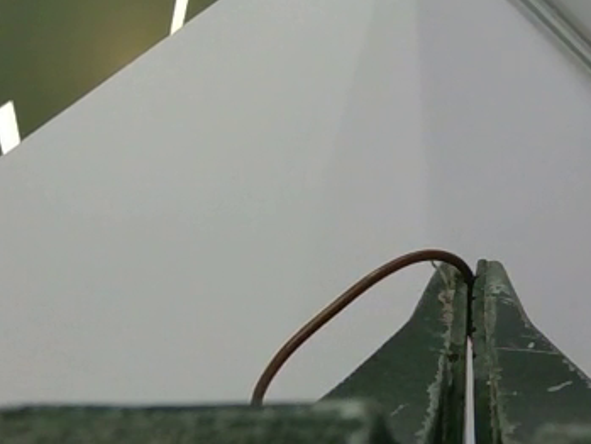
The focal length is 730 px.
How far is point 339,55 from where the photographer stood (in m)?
0.87

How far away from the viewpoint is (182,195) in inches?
30.54

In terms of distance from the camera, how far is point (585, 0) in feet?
2.98

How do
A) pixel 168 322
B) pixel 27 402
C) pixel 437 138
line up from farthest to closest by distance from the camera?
pixel 437 138 > pixel 168 322 > pixel 27 402

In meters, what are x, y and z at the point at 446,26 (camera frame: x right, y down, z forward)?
(0.193, -0.253, 0.921)

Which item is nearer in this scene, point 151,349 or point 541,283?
point 151,349

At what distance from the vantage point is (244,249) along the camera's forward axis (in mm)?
772

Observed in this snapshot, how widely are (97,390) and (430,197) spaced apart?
39.0 cm

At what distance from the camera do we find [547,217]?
34.11 inches

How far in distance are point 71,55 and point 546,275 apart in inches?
107.86

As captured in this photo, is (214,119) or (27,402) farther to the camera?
(214,119)

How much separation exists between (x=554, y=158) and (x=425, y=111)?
0.600ft

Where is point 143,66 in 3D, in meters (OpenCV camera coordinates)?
(-0.152, -0.162, 0.810)

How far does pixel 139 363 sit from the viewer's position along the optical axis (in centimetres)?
71.8

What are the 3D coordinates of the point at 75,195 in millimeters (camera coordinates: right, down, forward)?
(-200, -26, 754)

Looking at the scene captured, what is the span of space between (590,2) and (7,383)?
2.567 feet

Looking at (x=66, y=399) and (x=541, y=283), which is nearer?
(x=66, y=399)

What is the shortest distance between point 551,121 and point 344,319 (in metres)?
0.39

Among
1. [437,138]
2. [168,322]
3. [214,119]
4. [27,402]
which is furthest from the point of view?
[437,138]

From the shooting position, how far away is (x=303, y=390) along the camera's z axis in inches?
29.15

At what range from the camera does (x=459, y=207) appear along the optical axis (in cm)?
84.3

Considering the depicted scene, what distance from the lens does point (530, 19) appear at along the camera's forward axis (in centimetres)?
95.7

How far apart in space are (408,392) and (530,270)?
0.80 meters
